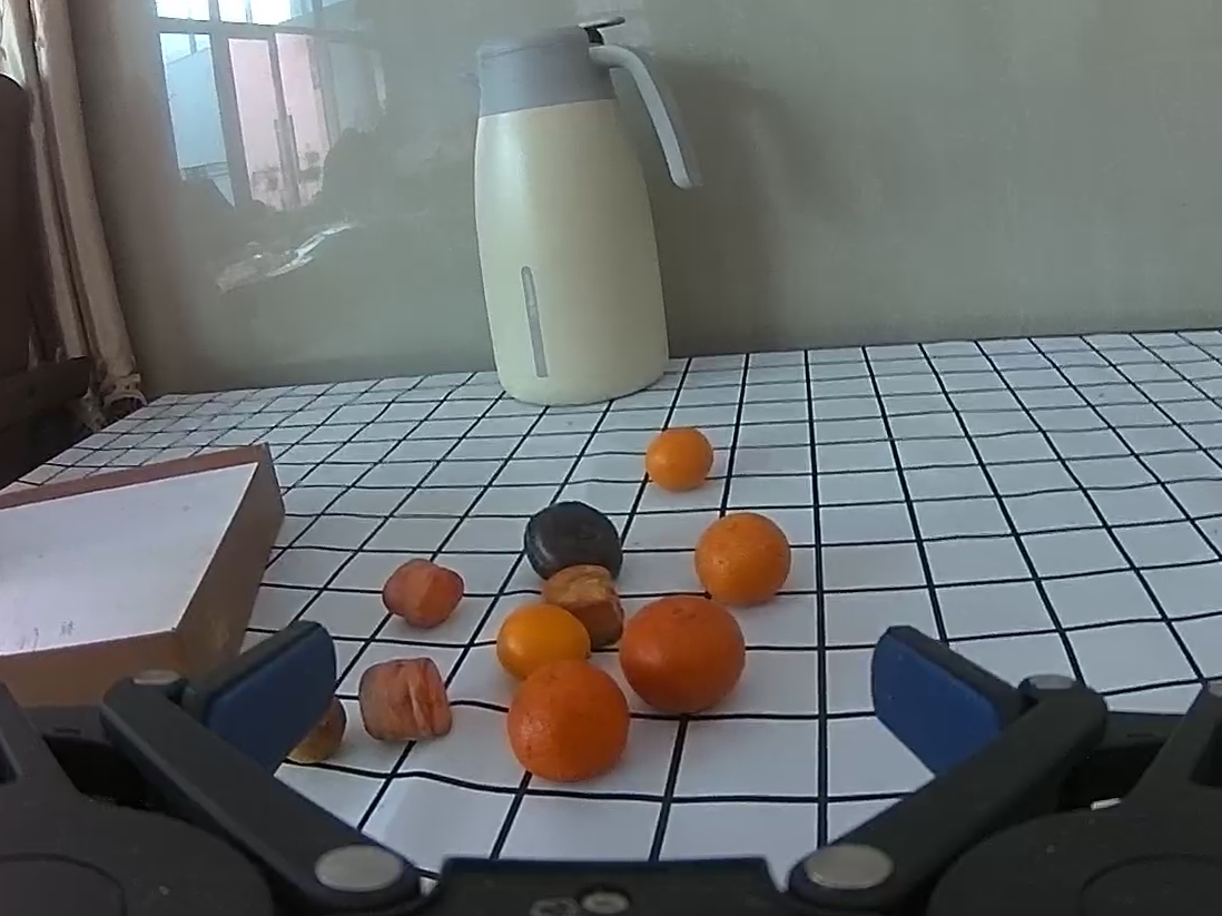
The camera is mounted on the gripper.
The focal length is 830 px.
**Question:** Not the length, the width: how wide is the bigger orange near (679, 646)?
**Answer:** 42 millimeters

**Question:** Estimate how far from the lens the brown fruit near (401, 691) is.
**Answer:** I'd estimate 268 millimeters.

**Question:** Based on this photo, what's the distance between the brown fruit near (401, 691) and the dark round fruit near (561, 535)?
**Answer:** It's about 116 millimeters.

